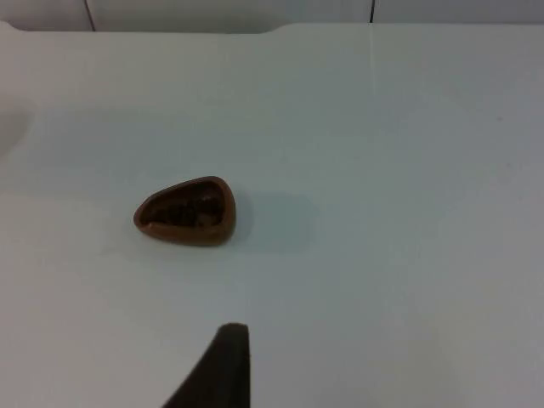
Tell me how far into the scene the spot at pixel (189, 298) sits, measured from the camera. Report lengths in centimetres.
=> Roughly 44.8 cm.
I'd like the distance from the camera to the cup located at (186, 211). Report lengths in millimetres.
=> Roughly 505 mm.
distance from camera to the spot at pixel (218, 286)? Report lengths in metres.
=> Roughly 0.456 m.
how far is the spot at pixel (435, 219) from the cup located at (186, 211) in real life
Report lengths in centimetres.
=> Roughly 24.1 cm.
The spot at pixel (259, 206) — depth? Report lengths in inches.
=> Roughly 20.3 in.
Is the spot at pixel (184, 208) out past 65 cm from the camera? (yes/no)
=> No.
